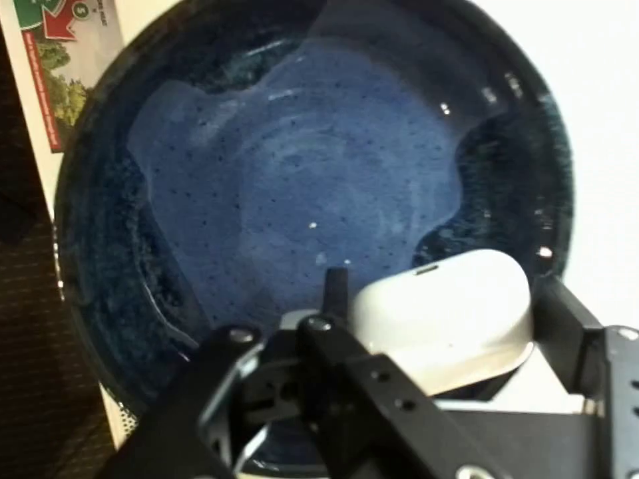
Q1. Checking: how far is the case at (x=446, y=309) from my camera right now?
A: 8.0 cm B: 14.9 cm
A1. B

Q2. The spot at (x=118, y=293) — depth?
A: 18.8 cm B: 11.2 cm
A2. A

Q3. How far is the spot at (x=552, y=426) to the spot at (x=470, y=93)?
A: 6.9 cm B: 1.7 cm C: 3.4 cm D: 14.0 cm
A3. D

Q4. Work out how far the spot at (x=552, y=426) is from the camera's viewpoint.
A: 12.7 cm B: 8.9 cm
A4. B

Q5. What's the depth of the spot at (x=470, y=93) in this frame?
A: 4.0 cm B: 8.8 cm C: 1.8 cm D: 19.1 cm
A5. D

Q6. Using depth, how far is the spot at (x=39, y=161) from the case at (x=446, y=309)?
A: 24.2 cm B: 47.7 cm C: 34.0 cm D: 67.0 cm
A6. C

